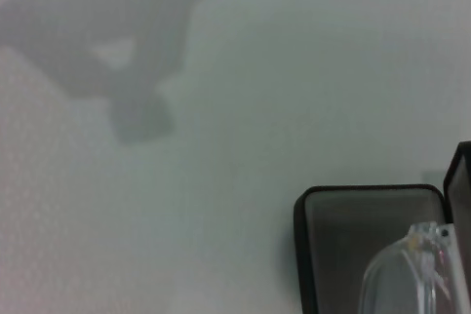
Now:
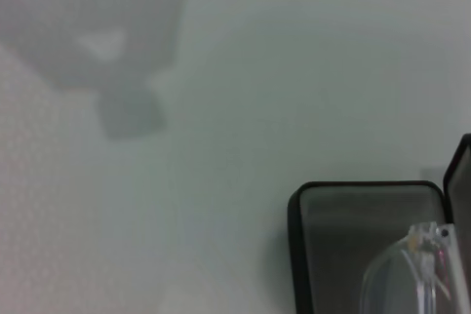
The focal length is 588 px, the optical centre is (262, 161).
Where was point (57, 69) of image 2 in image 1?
[70, 77]
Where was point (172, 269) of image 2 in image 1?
[178, 266]
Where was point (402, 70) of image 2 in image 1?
[402, 74]
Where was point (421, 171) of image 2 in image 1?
[422, 174]
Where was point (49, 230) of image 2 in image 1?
[63, 229]
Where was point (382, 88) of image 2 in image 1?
[382, 91]
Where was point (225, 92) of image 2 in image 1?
[230, 96]
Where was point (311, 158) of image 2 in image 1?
[312, 159]
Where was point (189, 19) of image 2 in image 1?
[196, 26]
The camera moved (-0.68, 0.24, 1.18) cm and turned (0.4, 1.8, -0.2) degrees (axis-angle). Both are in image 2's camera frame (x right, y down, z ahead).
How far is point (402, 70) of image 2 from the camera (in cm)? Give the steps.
In image 1: (402, 74)
Lens distortion: small
Without the rotation = (402, 74) rotated by (-0.4, -1.8, 0.2) degrees = (383, 79)
Disparity in x = 383 - 402 = -19 px
Pixels from centre = 383 - 262 = 121 px
Depth = (focal length * move right - pixels from centre * move ahead) / disparity = (588 * (-0.68) - 121 * 1.18) / (-19) = (-399.84 - 142.78) / (-19) = -542.62 / (-19) = 28.6 cm
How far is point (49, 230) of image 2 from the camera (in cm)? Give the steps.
In image 1: (63, 229)
Lens distortion: small
Without the rotation = (63, 229) rotated by (-0.4, -1.8, 0.2) degrees = (42, 233)
Disparity in x = 42 - 49 = -7 px, too small to triangulate
Depth ≈ 22.3 cm
